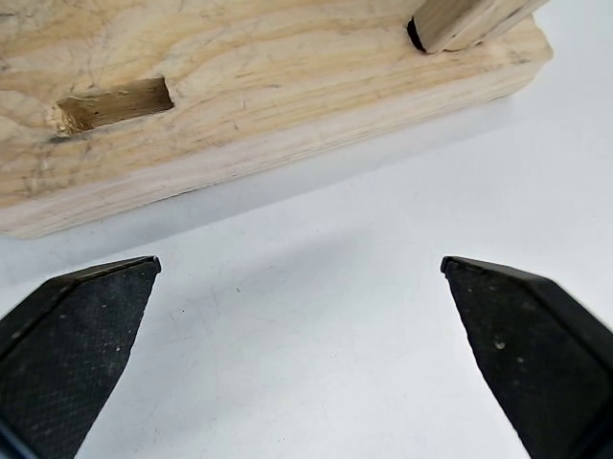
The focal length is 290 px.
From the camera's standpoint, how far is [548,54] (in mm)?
132

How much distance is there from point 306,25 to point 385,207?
8.0 cm

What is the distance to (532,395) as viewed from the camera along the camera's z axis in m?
0.061

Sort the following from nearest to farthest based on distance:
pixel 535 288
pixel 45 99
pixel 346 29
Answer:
pixel 535 288, pixel 45 99, pixel 346 29

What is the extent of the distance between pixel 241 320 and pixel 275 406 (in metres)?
0.035

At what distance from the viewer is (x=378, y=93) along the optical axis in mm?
117

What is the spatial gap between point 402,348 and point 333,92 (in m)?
0.108

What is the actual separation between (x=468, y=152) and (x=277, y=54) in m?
0.101

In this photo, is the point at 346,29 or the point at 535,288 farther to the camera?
the point at 346,29

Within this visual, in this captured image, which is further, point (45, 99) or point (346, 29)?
point (346, 29)

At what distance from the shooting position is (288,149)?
12.1 centimetres

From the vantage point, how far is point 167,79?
101 mm

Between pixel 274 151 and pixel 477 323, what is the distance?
0.093m

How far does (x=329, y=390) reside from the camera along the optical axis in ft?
0.379

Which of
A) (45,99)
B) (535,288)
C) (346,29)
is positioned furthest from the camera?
(346,29)

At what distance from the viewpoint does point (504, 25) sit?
11.3 cm

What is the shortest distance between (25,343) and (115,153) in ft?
0.219

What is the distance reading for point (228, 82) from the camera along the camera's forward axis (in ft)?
0.345

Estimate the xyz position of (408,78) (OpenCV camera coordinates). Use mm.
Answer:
(44, -70, 120)

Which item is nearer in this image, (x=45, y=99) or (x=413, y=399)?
(x=45, y=99)

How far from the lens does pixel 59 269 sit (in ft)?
0.361

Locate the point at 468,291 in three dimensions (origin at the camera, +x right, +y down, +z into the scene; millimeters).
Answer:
(47, 12, 83)

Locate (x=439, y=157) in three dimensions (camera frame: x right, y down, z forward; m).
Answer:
(0.066, -0.044, 0.141)
